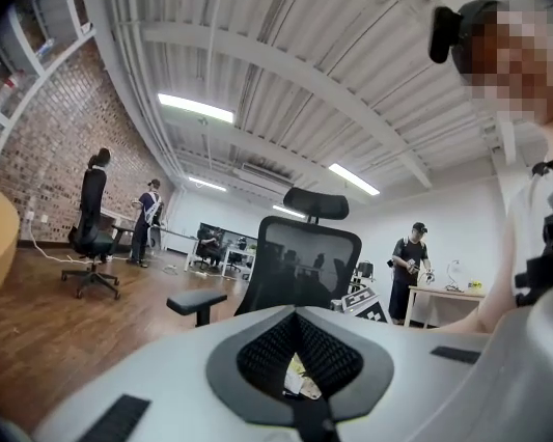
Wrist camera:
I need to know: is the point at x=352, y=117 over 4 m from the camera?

no

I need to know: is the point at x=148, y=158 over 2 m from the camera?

yes

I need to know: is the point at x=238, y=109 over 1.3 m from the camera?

yes

